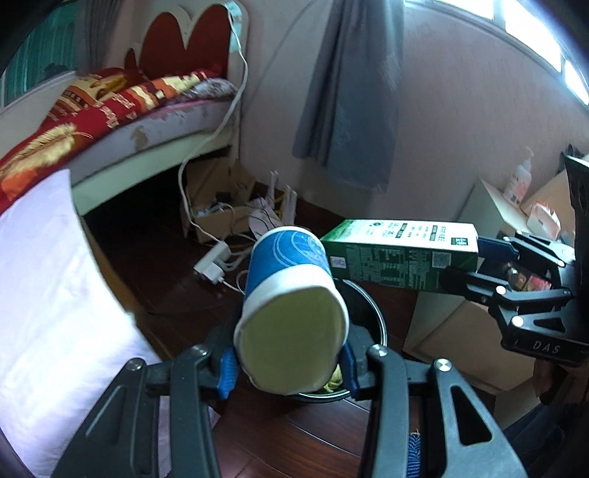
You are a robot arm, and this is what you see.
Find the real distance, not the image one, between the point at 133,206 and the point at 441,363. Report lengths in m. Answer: around 1.221m
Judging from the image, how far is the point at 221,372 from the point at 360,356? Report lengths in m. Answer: around 0.051m
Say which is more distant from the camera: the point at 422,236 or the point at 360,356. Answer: the point at 422,236
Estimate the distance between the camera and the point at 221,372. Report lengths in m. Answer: around 0.069m
